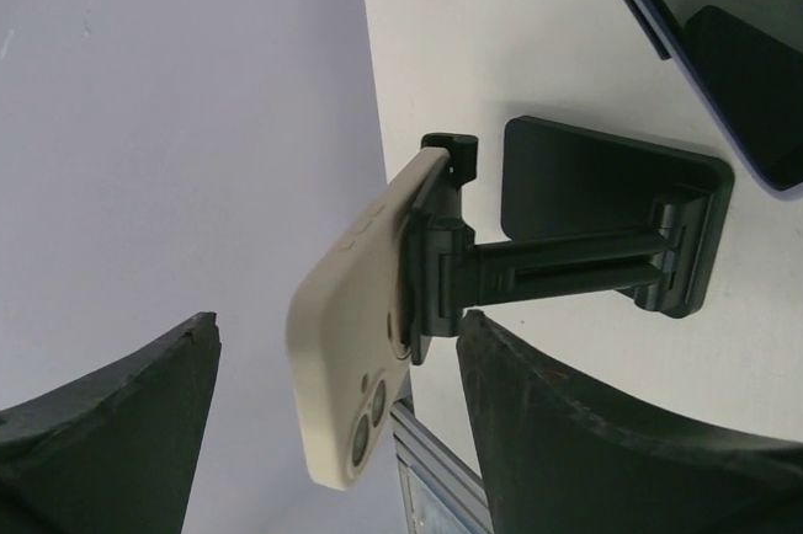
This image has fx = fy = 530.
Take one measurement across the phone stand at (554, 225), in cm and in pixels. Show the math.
Real size: about 12.1 cm
Opposite edges: (403, 253), (729, 194)
Apparent size = sqrt((729 - 403)^2 + (253 - 194)^2) = 331 px
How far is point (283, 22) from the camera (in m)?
0.40
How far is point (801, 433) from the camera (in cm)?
19.8
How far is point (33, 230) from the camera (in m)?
0.37
